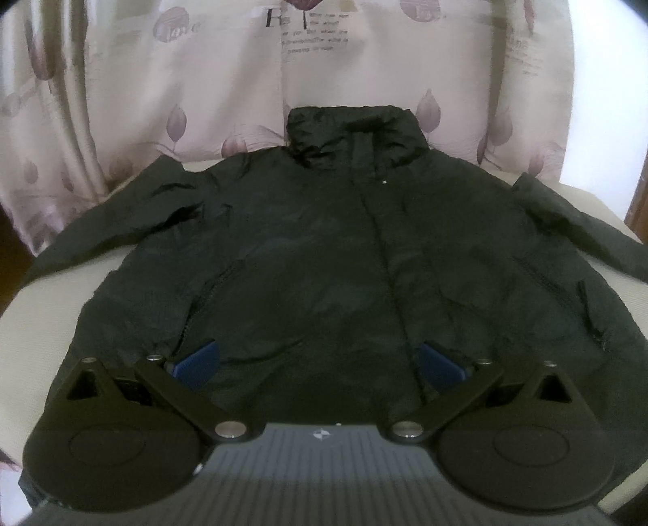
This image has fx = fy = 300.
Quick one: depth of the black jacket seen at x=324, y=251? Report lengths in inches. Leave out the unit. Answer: 11.6
